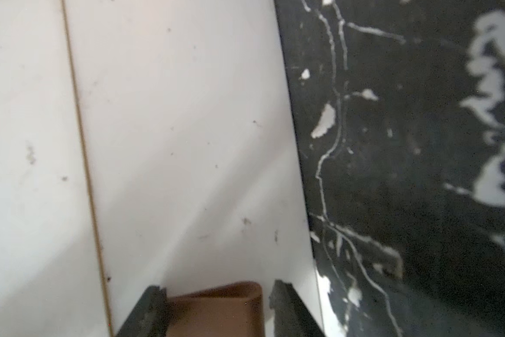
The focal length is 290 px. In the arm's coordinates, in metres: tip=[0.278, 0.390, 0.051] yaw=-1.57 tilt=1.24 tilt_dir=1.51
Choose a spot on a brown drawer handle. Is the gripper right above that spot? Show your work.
Brown drawer handle: at (216, 324)
Going straight down, the gripper lands at: (222, 298)
Gap right in the image ≈ 0.007 m (measured parallel to the ground, though from here the point appears left of the landing spot)
Gap up in the image ≈ 0.000 m
Image right, in the arm's axes = (cos(yaw), sin(yaw)) = (cos(-1.57), sin(-1.57)) = (0.001, -1.000)
Image up, in the arm's axes = (-sin(yaw), cos(yaw)) = (1.000, 0.001)
Move = gap right * image right + gap up * image up = 0.007 * (0.001, -1.000) + 0.000 * (1.000, 0.001) = (0.000, -0.007) m
Goal = tip + move = (0.278, 0.390) + (0.000, -0.007) = (0.278, 0.383) m
Distance to move = sqrt(0.000^2 + (-0.007)^2) = 0.007 m
Lined up (within 0.02 m)? 0.007 < 0.02, so yes
